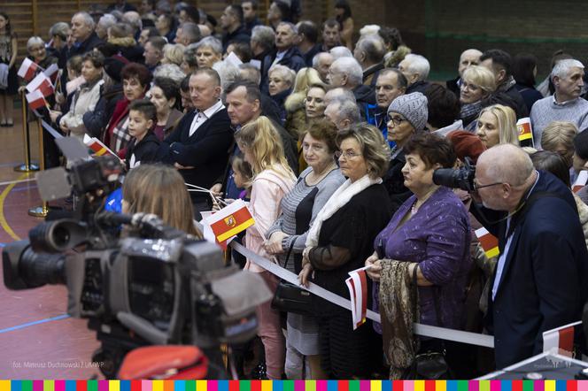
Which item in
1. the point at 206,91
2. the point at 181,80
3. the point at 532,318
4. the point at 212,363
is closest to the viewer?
the point at 212,363

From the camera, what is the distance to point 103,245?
332 centimetres

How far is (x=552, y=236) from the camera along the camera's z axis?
13.8 ft

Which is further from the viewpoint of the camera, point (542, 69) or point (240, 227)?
point (542, 69)

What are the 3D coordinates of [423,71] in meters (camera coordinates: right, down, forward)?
(1.16, -1.11, 8.36)

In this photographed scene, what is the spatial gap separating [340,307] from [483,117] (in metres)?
1.67

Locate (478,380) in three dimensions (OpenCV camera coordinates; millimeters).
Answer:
(724, 728, 3672)

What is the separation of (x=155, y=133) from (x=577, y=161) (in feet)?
12.1

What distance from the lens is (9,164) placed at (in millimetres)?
13047

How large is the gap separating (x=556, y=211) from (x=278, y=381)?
1511 mm

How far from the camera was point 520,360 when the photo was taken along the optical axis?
4402 millimetres

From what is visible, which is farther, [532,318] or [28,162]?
[28,162]

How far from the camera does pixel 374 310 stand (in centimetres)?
530

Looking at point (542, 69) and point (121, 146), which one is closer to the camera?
point (121, 146)

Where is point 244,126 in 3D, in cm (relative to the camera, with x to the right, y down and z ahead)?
(-32, -45, 609)

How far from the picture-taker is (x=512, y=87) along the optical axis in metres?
7.89

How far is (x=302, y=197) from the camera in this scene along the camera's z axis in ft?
18.7

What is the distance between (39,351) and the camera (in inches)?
262

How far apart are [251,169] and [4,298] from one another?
2.79m

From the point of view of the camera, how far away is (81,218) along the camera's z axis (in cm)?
343

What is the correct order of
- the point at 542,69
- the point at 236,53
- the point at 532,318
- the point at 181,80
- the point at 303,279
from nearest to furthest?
the point at 532,318, the point at 303,279, the point at 181,80, the point at 236,53, the point at 542,69

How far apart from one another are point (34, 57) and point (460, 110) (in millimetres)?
8524

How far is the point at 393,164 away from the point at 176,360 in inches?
128
